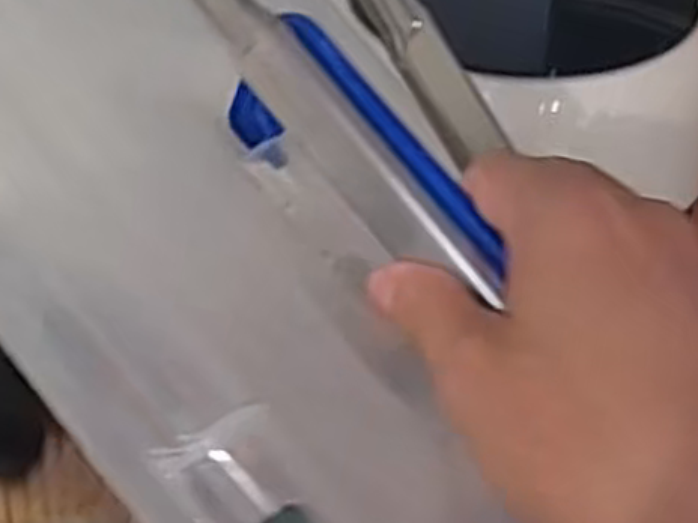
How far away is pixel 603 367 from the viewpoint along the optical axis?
224 mm

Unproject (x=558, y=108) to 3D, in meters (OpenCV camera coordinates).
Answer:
(0.110, -0.078, 0.552)

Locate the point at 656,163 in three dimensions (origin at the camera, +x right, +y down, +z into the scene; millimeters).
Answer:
(170, -54, 572)

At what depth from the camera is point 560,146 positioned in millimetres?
554

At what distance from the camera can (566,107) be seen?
55.1 cm

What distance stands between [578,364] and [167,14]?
0.597 feet

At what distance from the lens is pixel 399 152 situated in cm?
29.6

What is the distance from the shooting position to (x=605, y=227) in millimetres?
238

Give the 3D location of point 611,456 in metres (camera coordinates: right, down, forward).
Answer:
(0.057, 0.042, 0.220)

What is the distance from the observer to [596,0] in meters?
0.81

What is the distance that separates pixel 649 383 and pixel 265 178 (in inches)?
5.89

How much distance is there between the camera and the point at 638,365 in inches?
8.72

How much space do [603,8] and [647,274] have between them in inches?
24.60

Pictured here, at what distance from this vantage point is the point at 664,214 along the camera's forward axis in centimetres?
25.0

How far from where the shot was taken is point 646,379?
0.22m
